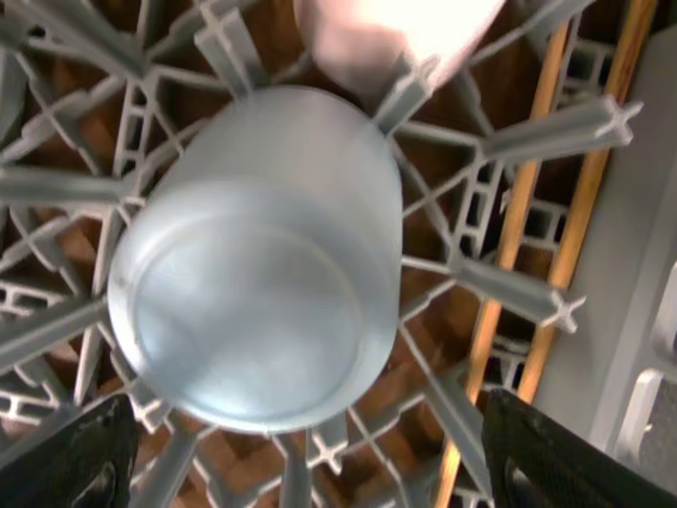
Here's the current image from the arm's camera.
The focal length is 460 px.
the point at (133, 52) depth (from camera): 175 mm.
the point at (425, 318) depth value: 215 mm.
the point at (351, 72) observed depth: 162 mm.
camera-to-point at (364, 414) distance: 217 mm.
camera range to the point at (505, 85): 199 mm.
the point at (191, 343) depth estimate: 91 mm.
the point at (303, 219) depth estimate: 87 mm.
